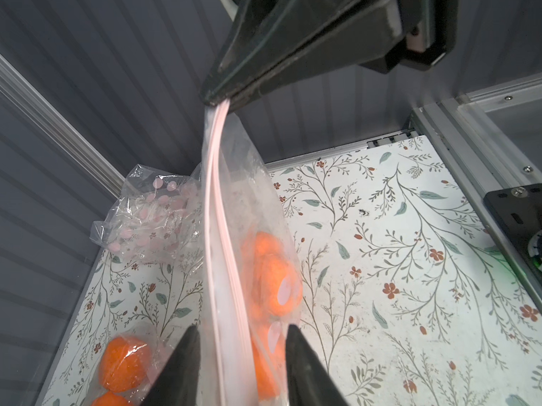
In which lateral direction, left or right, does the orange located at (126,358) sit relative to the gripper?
left
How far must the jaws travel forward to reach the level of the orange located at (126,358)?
144 millimeters
